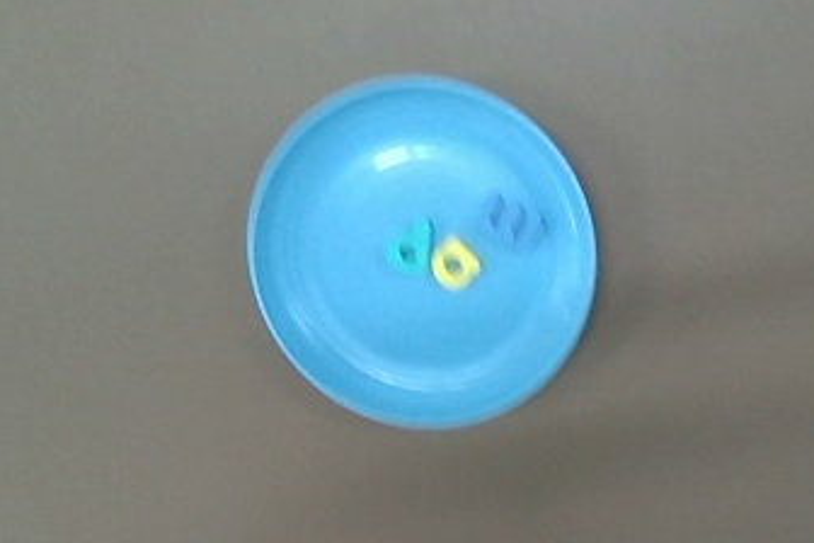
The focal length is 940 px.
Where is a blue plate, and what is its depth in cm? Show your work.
Position in the image: (420, 241)
Opposite edges: (421, 76), (421, 425)
Size in pixels = 425 - 76 = 349 px
True size ≈ 19.9 cm
Distance from the camera = focal length × true size / size in pixels = 940 × 19.9 / 349 = 53.6 cm
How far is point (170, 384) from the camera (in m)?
0.588
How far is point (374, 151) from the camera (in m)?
0.534
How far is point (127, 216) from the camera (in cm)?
55.9
